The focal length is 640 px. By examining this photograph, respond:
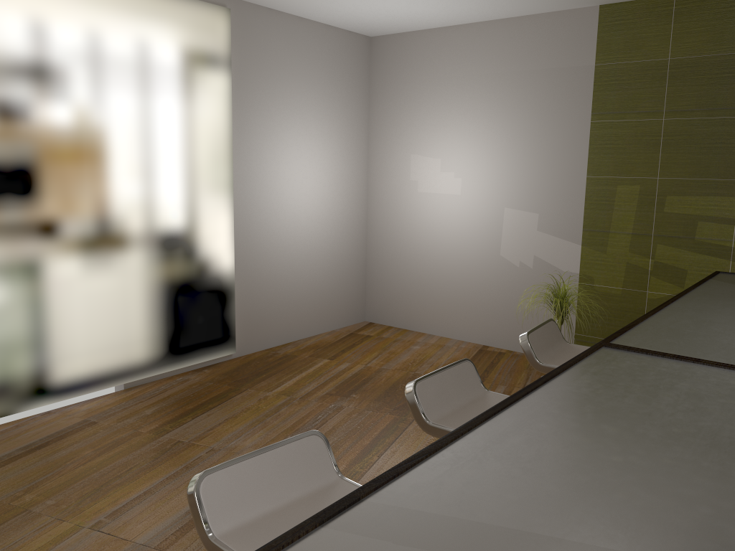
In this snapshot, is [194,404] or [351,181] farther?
[351,181]

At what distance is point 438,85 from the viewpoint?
5618mm

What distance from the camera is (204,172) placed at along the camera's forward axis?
4.65m

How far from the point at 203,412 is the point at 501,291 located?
274 centimetres

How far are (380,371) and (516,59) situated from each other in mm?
2734

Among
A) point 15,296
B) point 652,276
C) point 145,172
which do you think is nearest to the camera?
point 15,296

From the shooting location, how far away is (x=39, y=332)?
3838mm

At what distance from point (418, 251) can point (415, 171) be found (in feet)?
2.44

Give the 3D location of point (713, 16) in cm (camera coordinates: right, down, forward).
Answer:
(232, -174, 428)

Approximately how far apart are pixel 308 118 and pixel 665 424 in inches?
190

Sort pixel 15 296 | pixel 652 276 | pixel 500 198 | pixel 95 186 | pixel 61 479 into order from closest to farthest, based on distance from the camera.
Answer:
1. pixel 61 479
2. pixel 15 296
3. pixel 95 186
4. pixel 652 276
5. pixel 500 198

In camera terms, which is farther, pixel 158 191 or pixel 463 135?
pixel 463 135

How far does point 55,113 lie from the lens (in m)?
3.77

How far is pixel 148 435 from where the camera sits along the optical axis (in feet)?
11.9

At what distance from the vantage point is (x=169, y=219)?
446cm

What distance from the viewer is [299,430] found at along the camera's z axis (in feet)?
12.3

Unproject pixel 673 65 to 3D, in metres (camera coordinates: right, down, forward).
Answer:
(2.14, -1.47, 4.46)

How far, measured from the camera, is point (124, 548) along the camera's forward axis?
256 cm

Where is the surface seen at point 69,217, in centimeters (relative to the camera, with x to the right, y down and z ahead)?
(-183, -35, 390)

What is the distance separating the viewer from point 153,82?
167 inches

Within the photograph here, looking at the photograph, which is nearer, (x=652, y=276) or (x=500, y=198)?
(x=652, y=276)

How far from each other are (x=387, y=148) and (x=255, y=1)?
1.83m

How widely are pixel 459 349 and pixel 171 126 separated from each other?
2.93m
